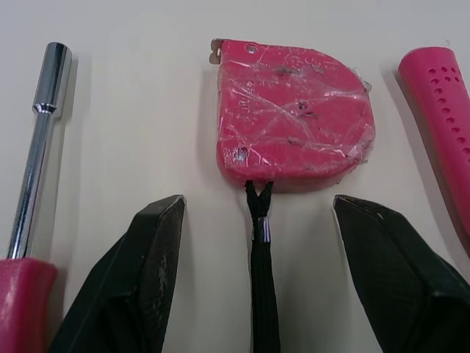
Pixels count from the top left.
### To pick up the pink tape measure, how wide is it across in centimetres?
5.8 cm.

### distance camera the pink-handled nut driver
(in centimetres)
10.2 cm.

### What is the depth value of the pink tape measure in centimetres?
10.5 cm.

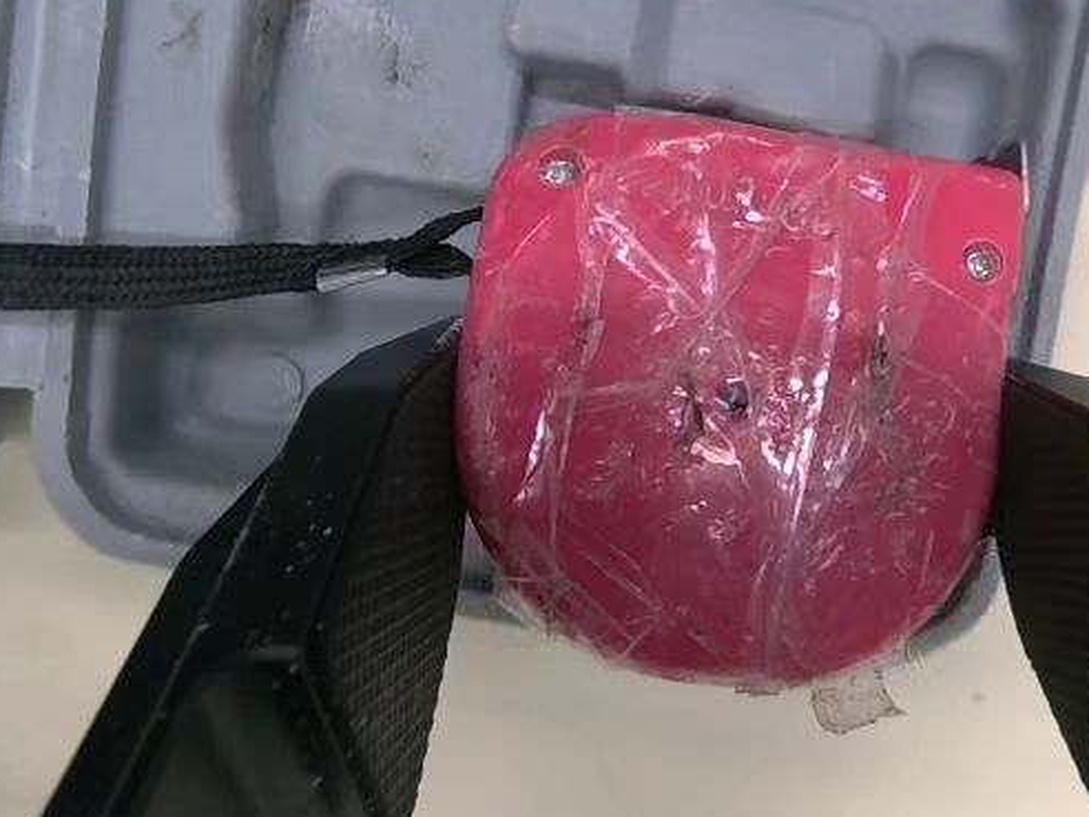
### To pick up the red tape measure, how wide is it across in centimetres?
5.5 cm.

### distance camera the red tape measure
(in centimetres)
8.3 cm.

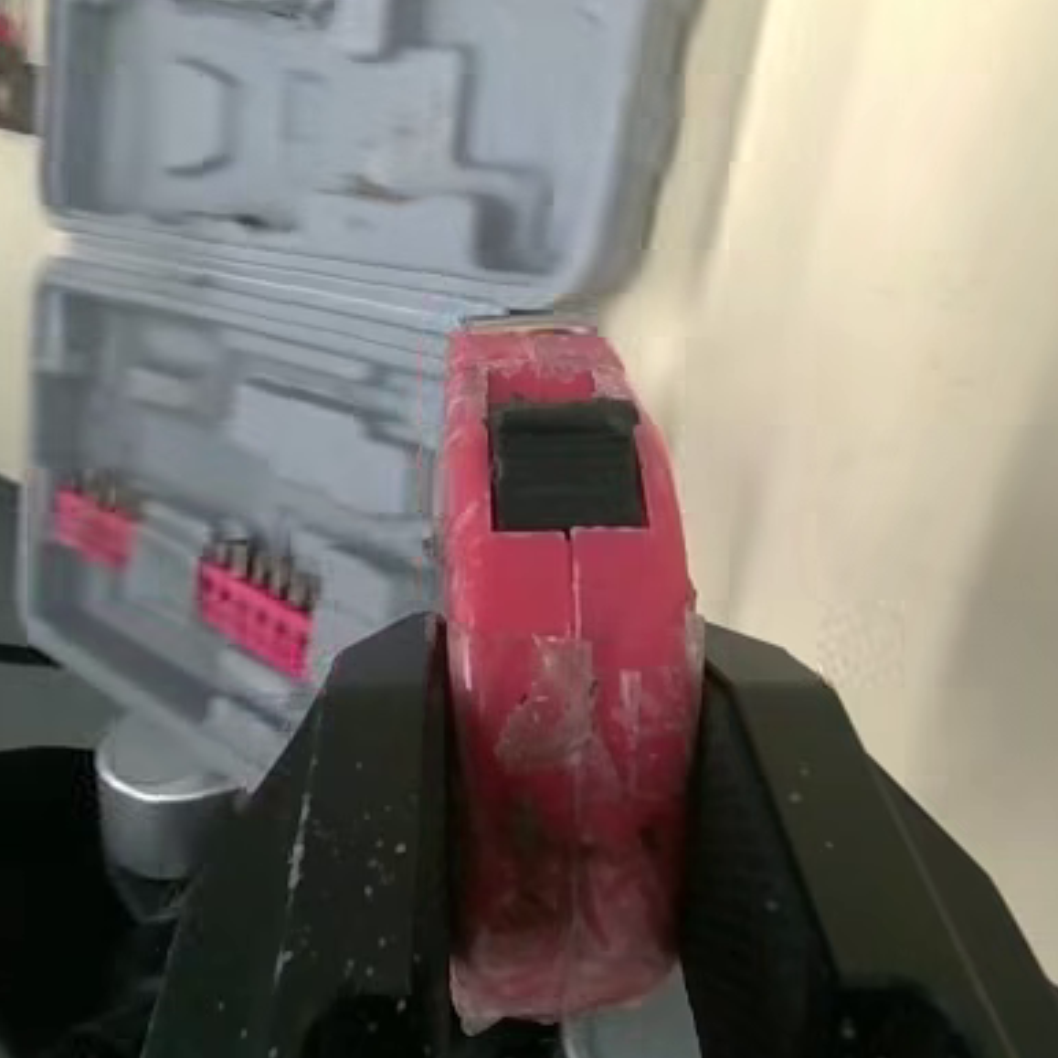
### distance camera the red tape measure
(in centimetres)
7.2 cm.

